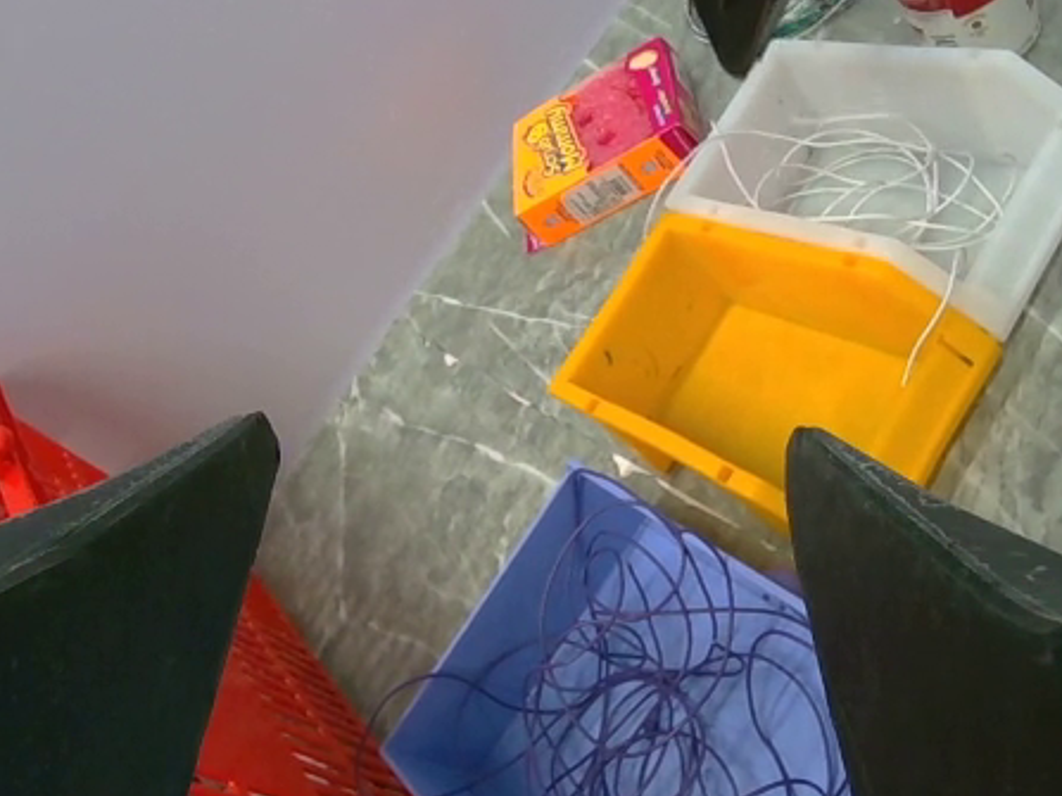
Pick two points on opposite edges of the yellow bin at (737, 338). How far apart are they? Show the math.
Actual span ≈ 18.3 cm
Edges: (623, 280), (938, 462)
Span in pixels = √((938 − 623)² + (462 − 280)²) = 364 px
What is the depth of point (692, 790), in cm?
41.4
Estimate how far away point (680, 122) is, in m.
0.611
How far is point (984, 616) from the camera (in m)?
0.079
